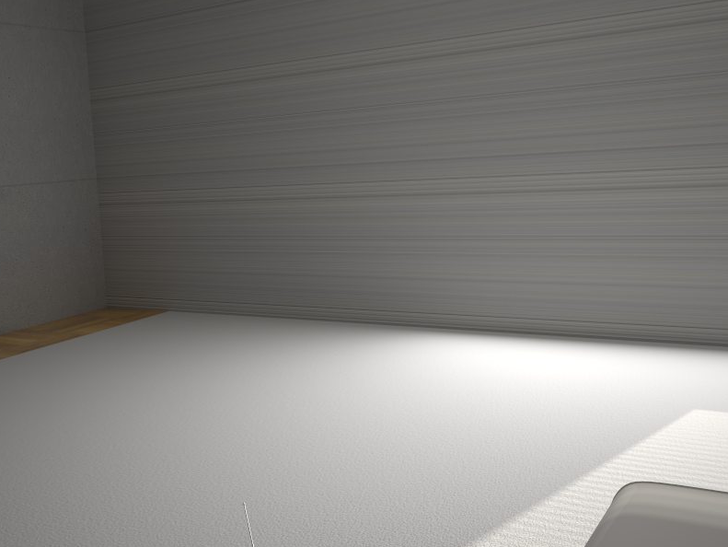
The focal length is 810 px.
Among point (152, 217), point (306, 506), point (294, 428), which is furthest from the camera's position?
point (152, 217)

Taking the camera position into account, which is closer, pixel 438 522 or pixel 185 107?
pixel 438 522

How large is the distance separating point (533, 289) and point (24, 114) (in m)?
4.03

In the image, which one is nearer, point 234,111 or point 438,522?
point 438,522

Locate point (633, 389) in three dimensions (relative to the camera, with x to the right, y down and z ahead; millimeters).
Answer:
(1236, 527, 3830)

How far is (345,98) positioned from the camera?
539cm

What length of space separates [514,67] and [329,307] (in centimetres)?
209

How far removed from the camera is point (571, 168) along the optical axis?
185 inches

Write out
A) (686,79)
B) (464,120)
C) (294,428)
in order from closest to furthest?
(294,428) < (686,79) < (464,120)

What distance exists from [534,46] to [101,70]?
368 cm

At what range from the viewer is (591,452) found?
3.14m

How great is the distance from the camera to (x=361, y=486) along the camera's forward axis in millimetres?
2970

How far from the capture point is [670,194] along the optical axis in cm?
445

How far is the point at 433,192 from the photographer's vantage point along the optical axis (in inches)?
204

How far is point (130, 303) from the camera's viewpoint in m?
6.76

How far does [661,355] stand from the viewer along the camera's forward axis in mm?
4356

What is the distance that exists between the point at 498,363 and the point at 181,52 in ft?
11.3

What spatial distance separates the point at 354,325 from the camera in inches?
219

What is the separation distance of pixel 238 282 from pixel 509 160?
7.63 ft

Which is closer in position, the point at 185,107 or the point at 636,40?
the point at 636,40

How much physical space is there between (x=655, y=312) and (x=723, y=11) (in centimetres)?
166

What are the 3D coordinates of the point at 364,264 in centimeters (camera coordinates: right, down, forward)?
(1, -6, 553)

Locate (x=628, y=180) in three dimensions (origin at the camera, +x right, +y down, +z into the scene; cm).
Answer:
(148, -52, 455)
